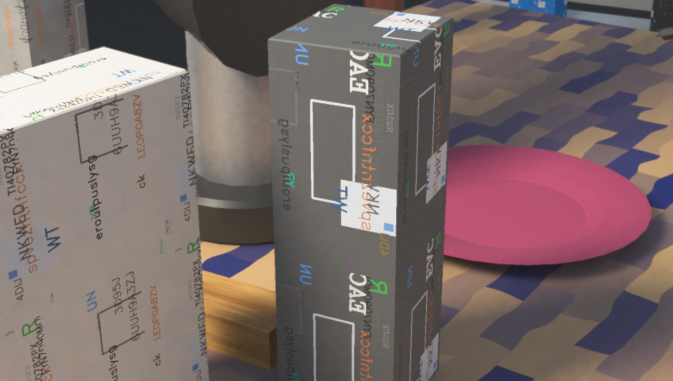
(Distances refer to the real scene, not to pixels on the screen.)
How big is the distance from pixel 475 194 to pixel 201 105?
225mm

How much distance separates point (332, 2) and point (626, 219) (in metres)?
0.26

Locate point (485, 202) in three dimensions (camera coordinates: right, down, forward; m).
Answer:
(0.114, 0.009, 0.799)

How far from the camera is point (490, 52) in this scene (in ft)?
3.83

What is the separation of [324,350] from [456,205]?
28.2 centimetres

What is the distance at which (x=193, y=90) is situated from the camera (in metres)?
0.74

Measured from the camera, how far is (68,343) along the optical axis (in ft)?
1.53

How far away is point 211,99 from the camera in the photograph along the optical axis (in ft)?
2.40

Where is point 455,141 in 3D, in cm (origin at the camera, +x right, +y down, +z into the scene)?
(10.5, -4.3, 92.4)

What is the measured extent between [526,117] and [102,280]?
591 millimetres

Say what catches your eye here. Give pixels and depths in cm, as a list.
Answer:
- box (359, 192): 49.3 cm

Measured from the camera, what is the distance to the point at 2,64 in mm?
783

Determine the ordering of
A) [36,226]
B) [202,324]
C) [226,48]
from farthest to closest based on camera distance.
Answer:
[226,48]
[202,324]
[36,226]

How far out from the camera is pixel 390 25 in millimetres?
503

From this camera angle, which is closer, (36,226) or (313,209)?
(36,226)

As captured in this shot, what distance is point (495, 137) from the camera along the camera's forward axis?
0.93 meters

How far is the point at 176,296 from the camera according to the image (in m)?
0.52

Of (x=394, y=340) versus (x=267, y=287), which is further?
(x=267, y=287)
